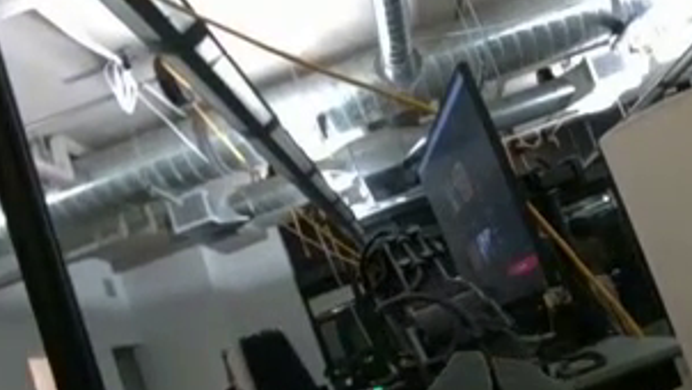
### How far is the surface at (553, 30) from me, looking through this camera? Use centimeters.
The depth is 420.5 cm.

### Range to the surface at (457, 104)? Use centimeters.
It's about 120.3 cm away.

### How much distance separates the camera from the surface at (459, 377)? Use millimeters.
Roughly 91 mm from the viewpoint.

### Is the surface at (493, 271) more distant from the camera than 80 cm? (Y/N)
Y

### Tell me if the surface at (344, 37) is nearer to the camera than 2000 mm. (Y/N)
N

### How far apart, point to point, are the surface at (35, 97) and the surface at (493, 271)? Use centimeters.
Best guess: 293.4 cm.

